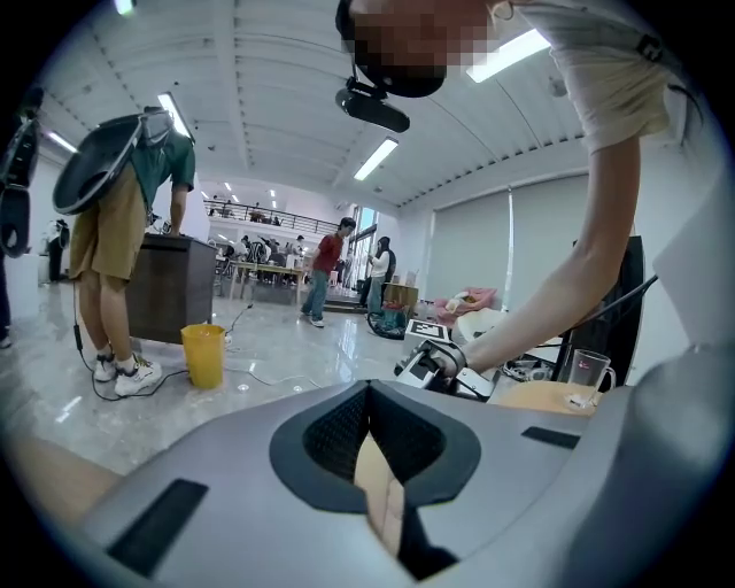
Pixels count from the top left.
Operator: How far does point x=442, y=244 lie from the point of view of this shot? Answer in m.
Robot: I'd estimate 3.35 m.
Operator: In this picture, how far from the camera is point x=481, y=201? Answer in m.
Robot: It's about 2.57 m away.
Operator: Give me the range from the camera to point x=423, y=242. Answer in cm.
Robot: Its depth is about 363 cm.
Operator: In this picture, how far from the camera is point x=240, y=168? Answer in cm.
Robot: 271 cm, roughly.
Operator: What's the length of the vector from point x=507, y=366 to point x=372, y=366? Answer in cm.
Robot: About 134 cm apart.
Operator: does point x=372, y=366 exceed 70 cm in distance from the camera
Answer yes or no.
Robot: Yes
